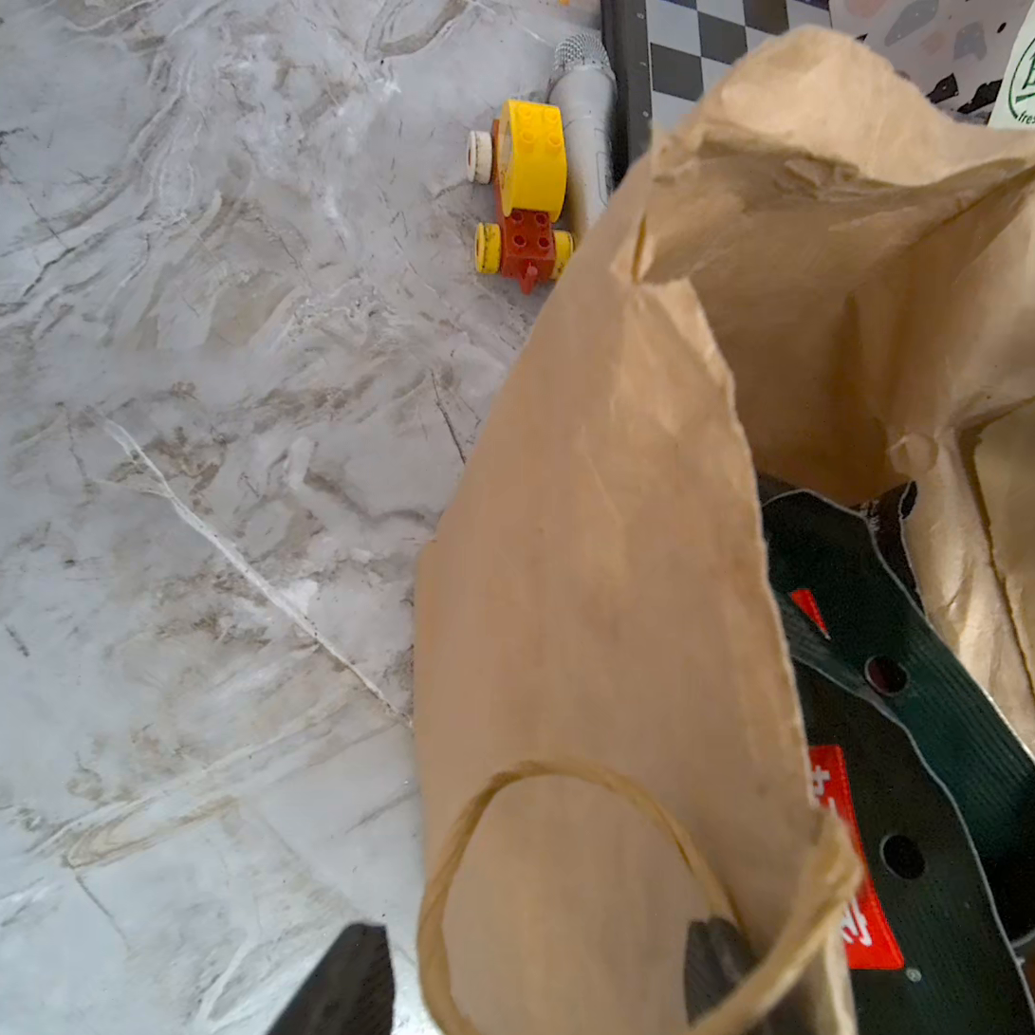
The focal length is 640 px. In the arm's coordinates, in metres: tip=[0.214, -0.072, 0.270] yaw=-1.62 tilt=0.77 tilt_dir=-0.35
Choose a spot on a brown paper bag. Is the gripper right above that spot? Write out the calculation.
Brown paper bag: at (937, 298)
Going straight down, the gripper lands at: (411, 821)
Gap right in the image ~ 0.099 m
Gap up in the image ~ 0.127 m
Image right, in the arm's axes = (cos(yaw), sin(yaw)) = (cos(-1.62), sin(-1.62)) = (-0.049, -0.999)
Image up, in the arm's axes = (-sin(yaw), cos(yaw)) = (0.999, -0.049)
Move = gap right * image right + gap up * image up = 0.099 * (-0.049, -0.999) + 0.127 * (0.999, -0.049) = (0.122, -0.105) m
Goal = tip + move = (0.214, -0.072) + (0.122, -0.105) = (0.336, -0.177) m
Distance to move = sqrt(0.122**2 + (-0.105)**2) = 0.161 m
Lined up (within 0.02 m)? 0.161 >= 0.02, so no
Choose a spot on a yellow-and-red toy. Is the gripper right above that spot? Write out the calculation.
Yellow-and-red toy: at (520, 156)
Going straight down, the gripper lands at: (411, 821)
Gap right in the image ~ 0.038 m
Gap up in the image ~ 0.339 m
Image right, in the arm's axes = (cos(yaw), sin(yaw)) = (cos(-1.62), sin(-1.62)) = (-0.049, -0.999)
Image up, in the arm's axes = (-sin(yaw), cos(yaw)) = (0.999, -0.049)
Move = gap right * image right + gap up * image up = 0.038 * (-0.049, -0.999) + 0.339 * (0.999, -0.049) = (0.337, -0.055) m
Goal = tip + move = (0.214, -0.072) + (0.337, -0.055) = (0.551, -0.127) m
Distance to move = sqrt(0.337**2 + (-0.055)**2) = 0.341 m
Lined up (within 0.02 m)? 0.341 >= 0.02, so no
